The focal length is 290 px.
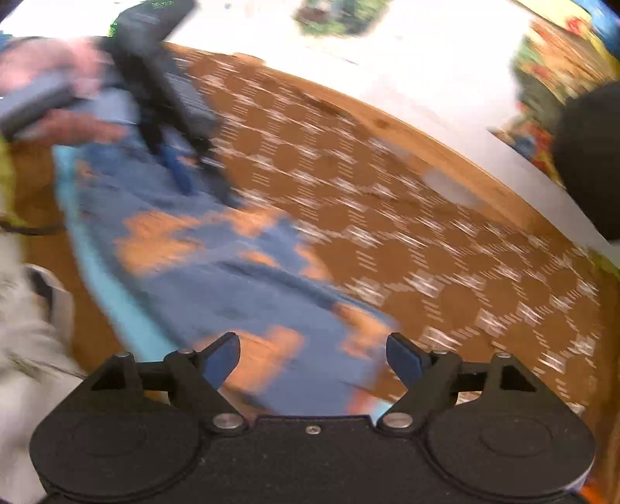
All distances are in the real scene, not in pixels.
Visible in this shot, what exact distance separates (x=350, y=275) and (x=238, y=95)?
1.301 feet

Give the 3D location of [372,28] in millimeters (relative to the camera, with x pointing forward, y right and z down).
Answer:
(524, 146, -587)

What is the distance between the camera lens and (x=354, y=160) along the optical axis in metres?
0.520

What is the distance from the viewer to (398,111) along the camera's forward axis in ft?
1.933

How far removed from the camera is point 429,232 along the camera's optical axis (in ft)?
1.419

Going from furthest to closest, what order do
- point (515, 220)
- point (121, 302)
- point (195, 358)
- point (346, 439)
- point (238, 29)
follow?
point (238, 29), point (515, 220), point (121, 302), point (195, 358), point (346, 439)

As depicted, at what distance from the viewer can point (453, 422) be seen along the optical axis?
0.165 ft

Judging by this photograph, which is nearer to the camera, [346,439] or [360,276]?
[346,439]

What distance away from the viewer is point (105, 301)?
0.587ft

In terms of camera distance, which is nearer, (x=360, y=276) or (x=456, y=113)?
(x=360, y=276)

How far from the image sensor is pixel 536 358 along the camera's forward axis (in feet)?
0.844

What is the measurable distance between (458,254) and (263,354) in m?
0.328

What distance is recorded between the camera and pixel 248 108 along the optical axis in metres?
0.468

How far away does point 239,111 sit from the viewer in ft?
1.480

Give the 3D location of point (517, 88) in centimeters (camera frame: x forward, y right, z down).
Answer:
(43.3, 45.5, -39.8)

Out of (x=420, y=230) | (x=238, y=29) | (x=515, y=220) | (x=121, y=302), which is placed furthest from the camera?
(x=238, y=29)

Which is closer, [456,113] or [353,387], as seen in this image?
[353,387]

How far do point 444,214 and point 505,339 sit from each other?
0.268 meters

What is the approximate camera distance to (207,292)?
220 mm

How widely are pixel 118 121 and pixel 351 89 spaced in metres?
0.609

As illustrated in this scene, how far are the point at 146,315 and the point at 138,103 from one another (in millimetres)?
164

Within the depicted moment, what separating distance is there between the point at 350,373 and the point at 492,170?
0.575m

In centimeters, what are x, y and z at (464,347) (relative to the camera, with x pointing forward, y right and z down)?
(28.4, 16.9, 9.1)
